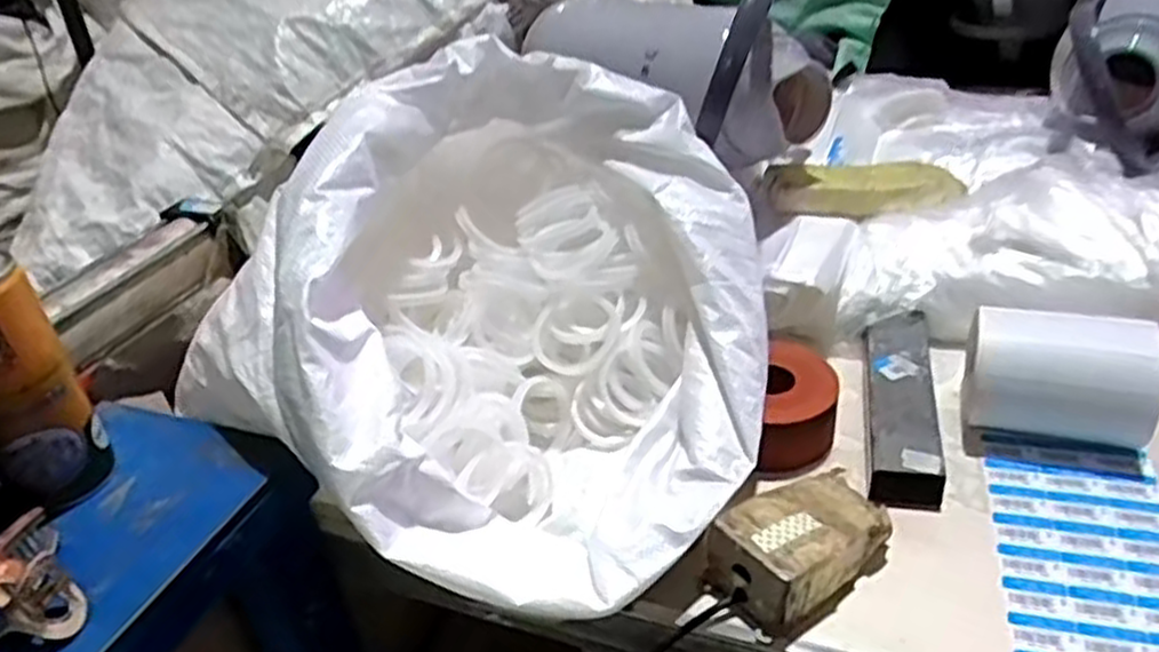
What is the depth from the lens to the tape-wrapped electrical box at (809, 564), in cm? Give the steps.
Opposite edges: (711, 590), (844, 470)
Actual span across the view: about 11.0 cm
Apparent span = sqrt((844 - 711)^2 + (590 - 470)^2) = 179 px
Focal length: about 870 px
Depth = focal length * actual span / apparent span = 870 * 11.0 / 179 = 53.5 cm
